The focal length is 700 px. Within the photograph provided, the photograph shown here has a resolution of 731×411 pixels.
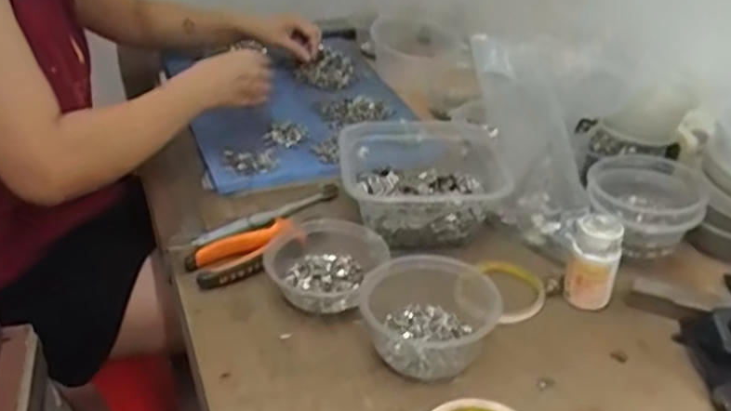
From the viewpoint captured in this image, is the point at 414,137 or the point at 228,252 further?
the point at 414,137

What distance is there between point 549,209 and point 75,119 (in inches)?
20.36

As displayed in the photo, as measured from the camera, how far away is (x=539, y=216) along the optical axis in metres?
0.741

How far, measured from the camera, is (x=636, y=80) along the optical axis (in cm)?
73.5

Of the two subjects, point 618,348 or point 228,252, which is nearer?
point 618,348

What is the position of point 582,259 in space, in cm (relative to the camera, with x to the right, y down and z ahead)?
(19.6, 4.9, 63.1)

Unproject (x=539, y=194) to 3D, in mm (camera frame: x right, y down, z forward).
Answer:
(184, -11, 740)

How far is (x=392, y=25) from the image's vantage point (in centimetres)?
113.4

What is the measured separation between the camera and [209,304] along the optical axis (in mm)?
657

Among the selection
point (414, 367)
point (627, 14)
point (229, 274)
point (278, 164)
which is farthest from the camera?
point (627, 14)

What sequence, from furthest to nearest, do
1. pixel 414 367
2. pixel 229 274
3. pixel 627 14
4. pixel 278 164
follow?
pixel 627 14
pixel 278 164
pixel 229 274
pixel 414 367

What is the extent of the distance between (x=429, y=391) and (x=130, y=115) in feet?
1.491

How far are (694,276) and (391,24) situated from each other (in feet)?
2.095

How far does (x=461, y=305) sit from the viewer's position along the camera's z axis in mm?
670

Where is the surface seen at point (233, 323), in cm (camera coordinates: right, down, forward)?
(-11.7, 10.5, 62.6)

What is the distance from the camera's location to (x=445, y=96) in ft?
3.341

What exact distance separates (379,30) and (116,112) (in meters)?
0.498

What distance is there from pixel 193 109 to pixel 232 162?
7.9 centimetres

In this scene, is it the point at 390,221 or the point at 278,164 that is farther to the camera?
the point at 278,164

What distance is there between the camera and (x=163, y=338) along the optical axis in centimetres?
92.7

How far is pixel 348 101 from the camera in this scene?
3.254 feet

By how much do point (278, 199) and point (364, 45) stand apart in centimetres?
49.1

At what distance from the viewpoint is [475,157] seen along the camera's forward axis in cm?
83.7
